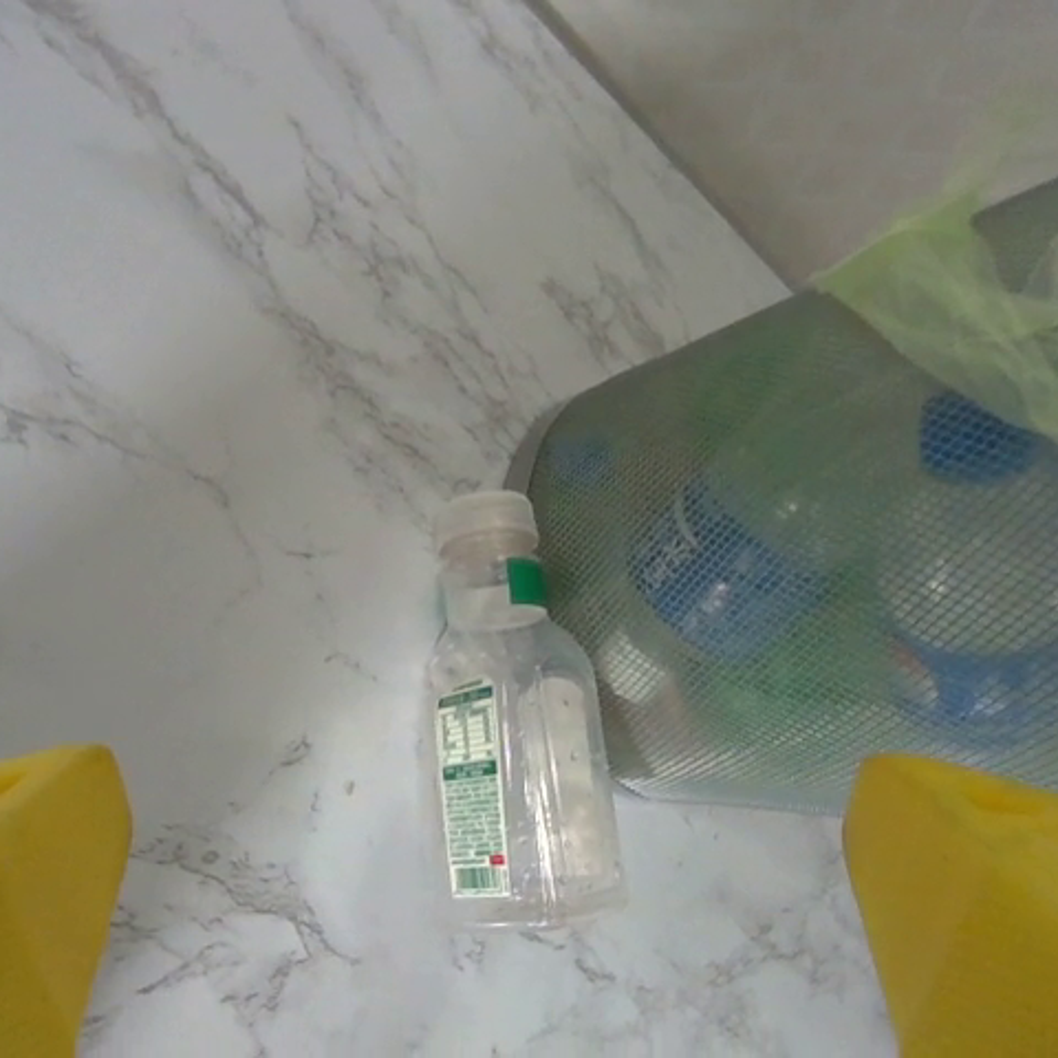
Operator: Real dimensions only: which is smaller, the blue label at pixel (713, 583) or the blue cap at pixel (968, 441)?
Robot: The blue cap
Operator: Direction check: does moving the blue label to the blue-capped bottle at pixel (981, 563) mean going left or right in the image?
Robot: Right
Operator: What displacement of the blue-capped bottle at pixel (981, 563), in camera-frame left/right, up/down and forward/back, would make it coincide with the blue cap at pixel (968, 441)?
Robot: 0.2 centimeters left; 3.4 centimeters up; 0.3 centimeters forward
